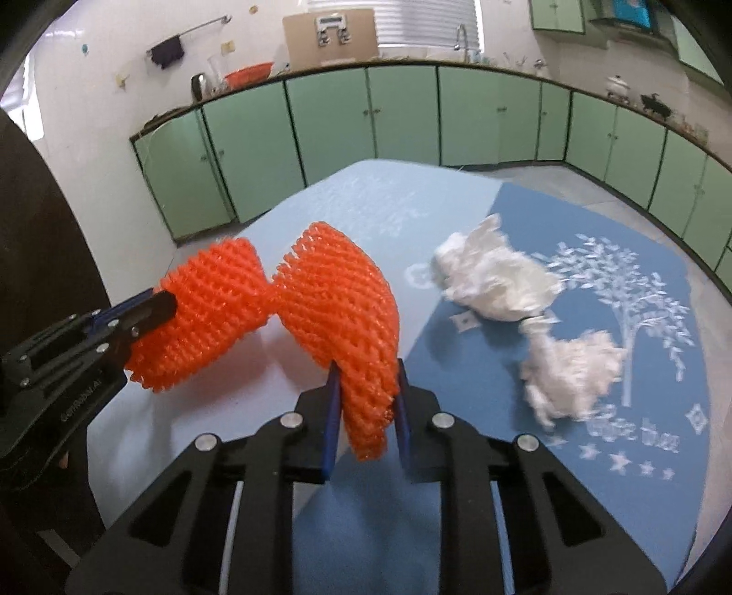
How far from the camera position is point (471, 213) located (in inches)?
12.12

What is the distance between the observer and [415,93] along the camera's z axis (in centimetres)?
126.4

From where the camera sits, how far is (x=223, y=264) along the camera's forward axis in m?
0.155

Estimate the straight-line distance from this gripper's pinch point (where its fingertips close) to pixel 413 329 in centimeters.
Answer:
8.1

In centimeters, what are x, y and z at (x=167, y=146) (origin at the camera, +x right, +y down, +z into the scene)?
(-101.8, -77.9, 98.9)

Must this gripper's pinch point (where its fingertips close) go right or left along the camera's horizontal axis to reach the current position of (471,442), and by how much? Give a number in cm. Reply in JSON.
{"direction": "right", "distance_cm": 2.7}

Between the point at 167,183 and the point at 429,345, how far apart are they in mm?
1598

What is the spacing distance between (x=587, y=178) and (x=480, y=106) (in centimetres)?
117.2

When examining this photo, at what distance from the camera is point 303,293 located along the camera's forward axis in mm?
142

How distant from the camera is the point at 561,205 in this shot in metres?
0.315

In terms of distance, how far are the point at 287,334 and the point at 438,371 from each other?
115mm

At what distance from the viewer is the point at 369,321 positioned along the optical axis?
4.33 inches

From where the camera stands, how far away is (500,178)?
5.205 feet

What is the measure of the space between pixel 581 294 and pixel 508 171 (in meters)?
1.927

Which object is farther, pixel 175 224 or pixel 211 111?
pixel 175 224

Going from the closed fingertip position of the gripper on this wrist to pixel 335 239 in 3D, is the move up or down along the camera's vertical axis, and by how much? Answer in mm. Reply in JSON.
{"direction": "up", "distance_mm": 71}

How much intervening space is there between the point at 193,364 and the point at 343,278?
0.103 meters

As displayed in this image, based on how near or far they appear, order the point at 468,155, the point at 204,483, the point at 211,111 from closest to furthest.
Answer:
the point at 204,483 < the point at 211,111 < the point at 468,155

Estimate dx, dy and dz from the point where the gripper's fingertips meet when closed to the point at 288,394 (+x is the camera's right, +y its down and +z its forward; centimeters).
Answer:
(-5.3, 2.6, 4.3)

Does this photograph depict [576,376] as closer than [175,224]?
Yes

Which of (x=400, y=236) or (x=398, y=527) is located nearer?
(x=398, y=527)

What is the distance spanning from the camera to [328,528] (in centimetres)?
11.0

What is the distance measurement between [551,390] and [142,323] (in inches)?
9.12

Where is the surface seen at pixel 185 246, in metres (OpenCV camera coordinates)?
(-1.100, -0.322, 1.420)

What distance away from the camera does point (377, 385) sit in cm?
9.4

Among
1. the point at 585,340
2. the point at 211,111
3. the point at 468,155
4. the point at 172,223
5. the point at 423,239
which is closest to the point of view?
the point at 585,340

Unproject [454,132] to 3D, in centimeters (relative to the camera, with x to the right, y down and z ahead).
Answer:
(55.0, -105.7, 148.0)
